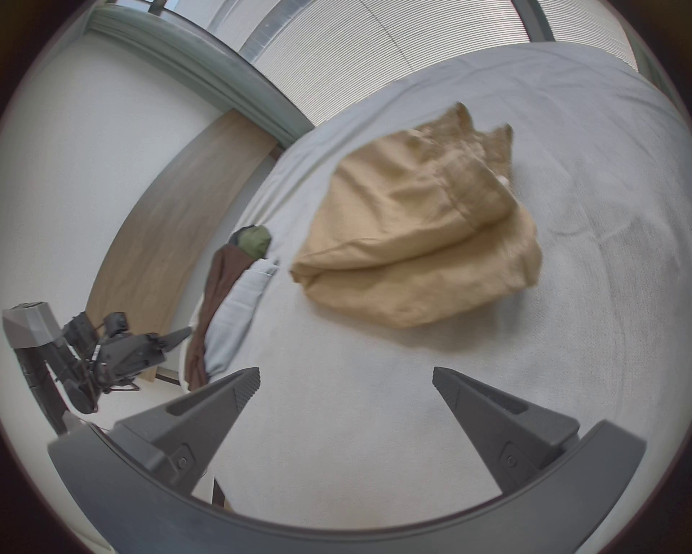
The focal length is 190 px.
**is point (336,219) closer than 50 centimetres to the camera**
yes

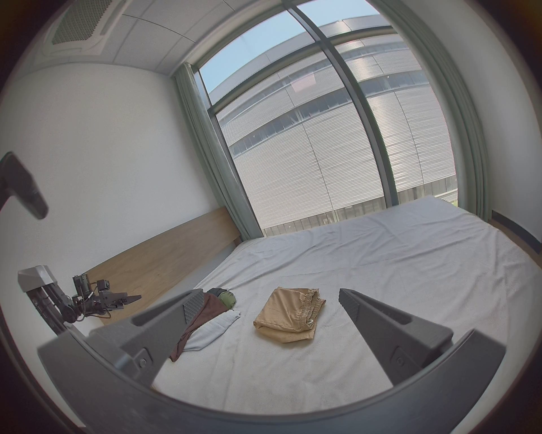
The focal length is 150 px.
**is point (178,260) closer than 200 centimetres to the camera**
yes

